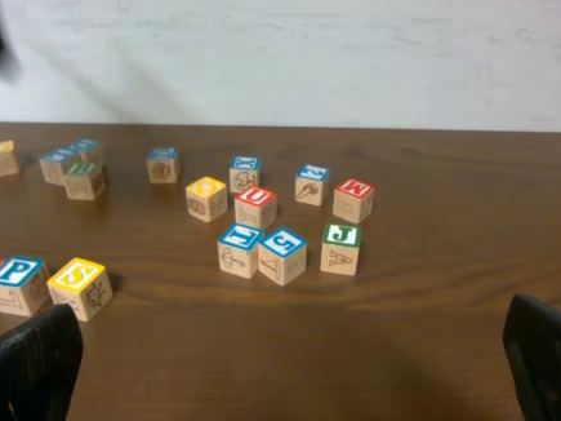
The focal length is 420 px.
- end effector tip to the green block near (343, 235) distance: 10.3 inches
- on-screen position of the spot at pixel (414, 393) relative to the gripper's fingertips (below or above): below
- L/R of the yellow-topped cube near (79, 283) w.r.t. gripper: left
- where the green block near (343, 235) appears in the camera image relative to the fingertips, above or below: above
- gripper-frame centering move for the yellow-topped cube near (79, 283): left 5.8 inches and down 4.6 inches
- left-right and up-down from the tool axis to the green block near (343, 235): right 1.9 inches and down 4.4 inches
